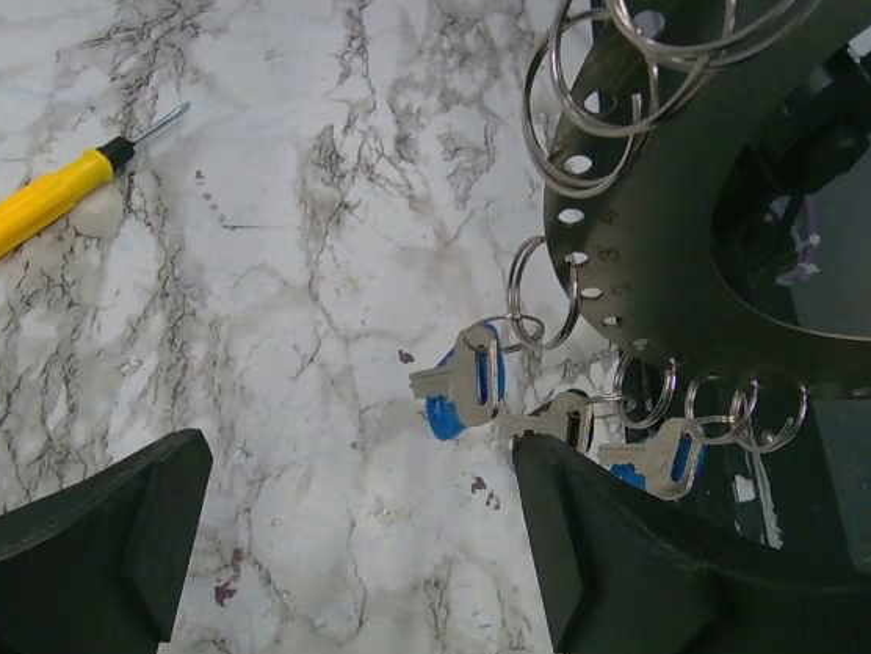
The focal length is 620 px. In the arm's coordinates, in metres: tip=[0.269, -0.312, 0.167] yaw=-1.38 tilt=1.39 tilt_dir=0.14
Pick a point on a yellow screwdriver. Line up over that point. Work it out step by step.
Yellow screwdriver: pixel (10, 223)
Where the gripper would land: (286, 568)
Offset right in the picture ≈ -0.146 m
Offset up in the picture ≈ 0.146 m
Picture right, in the arm's axes = (cos(yaw), sin(yaw)) = (cos(-1.38), sin(-1.38)) = (0.190, -0.982)
Picture up, in the arm's axes = (-sin(yaw), cos(yaw)) = (0.982, 0.190)
Move = offset right × picture right + offset up × picture up = -0.146 × (0.190, -0.982) + 0.146 × (0.982, 0.190) = (0.116, 0.171) m
Goal = tip + move = (0.269, -0.312) + (0.116, 0.171) = (0.385, -0.141) m
Distance to move = √(0.116² + 0.171²) = 0.207 m
Already lined up (within 0.02 m)? 0.207 ≥ 0.02, so no
